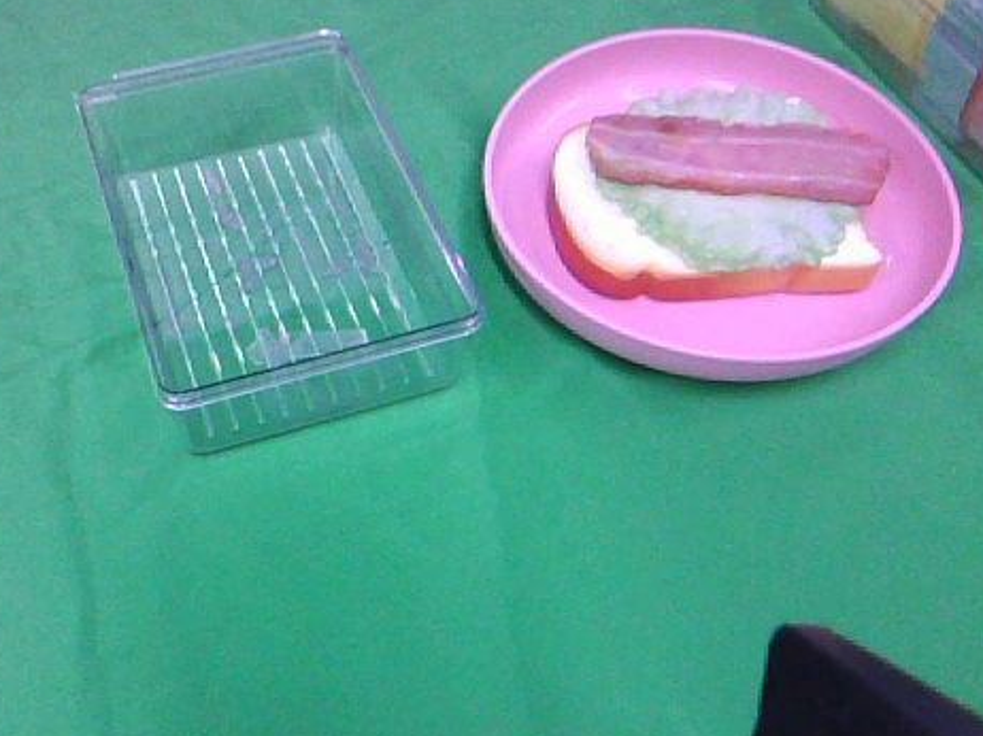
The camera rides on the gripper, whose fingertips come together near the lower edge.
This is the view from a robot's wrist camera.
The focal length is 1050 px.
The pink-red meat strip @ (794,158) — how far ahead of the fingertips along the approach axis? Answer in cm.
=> The pink-red meat strip @ (794,158) lies ahead of the gripper tips, along the gripper axis, by 39.4 cm.
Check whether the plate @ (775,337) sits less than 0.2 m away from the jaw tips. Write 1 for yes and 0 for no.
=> 0
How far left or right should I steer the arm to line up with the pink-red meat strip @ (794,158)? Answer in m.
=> For the fingers to line up with the pink-red meat strip @ (794,158), the hand should shift 0.215 m right.
